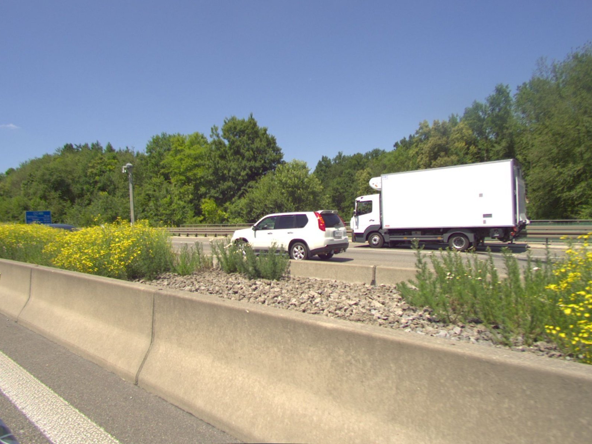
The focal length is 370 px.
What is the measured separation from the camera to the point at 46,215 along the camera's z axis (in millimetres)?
72093

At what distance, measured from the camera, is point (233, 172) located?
3490 cm

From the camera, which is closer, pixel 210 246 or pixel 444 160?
pixel 210 246

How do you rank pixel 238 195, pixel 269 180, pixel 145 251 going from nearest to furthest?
pixel 145 251, pixel 269 180, pixel 238 195

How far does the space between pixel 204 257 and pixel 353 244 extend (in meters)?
5.86

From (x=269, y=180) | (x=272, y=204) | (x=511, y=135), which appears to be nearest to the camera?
(x=272, y=204)

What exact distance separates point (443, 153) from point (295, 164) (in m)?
34.4

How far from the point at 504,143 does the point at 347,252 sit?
166 feet

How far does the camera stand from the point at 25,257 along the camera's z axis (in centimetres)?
731

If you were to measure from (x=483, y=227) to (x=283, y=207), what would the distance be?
16.7 metres

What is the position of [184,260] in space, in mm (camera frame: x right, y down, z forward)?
(-1738, 585, 5618)

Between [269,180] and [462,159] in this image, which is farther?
[462,159]

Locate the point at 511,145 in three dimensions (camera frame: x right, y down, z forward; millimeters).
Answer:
(28925, -10011, 52062)

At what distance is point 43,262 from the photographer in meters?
6.08

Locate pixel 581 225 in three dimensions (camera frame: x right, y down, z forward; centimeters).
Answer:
(968, 11, 1338)

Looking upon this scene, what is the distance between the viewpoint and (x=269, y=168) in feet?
121

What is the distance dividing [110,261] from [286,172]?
87.5ft

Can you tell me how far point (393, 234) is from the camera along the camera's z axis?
428 inches

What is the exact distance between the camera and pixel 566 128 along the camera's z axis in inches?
1295

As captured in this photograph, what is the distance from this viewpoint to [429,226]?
53.5 ft

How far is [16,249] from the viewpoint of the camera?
743cm

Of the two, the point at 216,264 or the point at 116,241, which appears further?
the point at 216,264

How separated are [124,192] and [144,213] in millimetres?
7726
